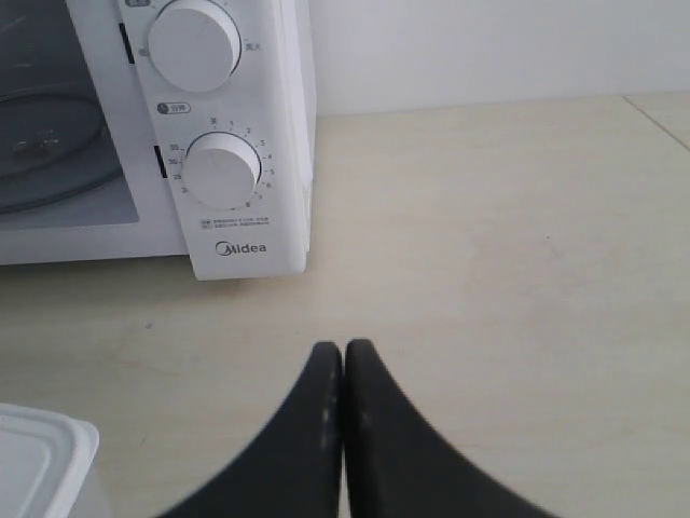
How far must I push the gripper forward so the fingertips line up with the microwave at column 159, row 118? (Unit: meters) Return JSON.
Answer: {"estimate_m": 0.22}
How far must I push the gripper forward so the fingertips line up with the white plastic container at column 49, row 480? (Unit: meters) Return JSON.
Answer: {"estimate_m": 0.06}
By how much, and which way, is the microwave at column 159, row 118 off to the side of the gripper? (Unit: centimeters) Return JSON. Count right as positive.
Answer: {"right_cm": -10}
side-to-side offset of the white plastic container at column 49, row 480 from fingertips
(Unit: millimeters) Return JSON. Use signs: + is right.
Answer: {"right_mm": -111}
